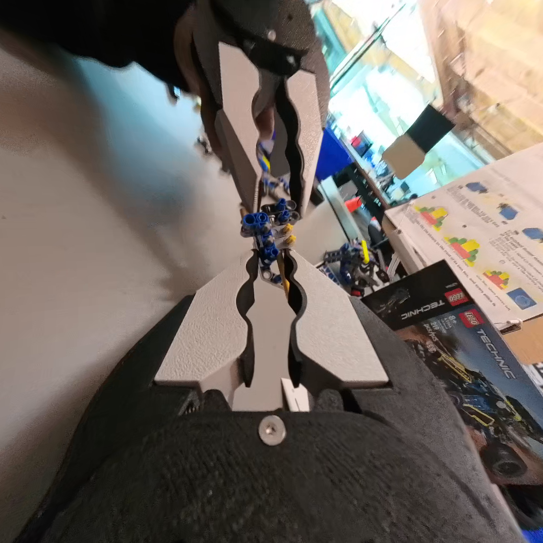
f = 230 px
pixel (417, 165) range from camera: 68.4 inches
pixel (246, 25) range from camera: 5.4 inches
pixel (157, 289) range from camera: 5.9 inches
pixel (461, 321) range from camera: 11.8 inches
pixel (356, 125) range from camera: 193.0 inches
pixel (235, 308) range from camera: 3.4 inches
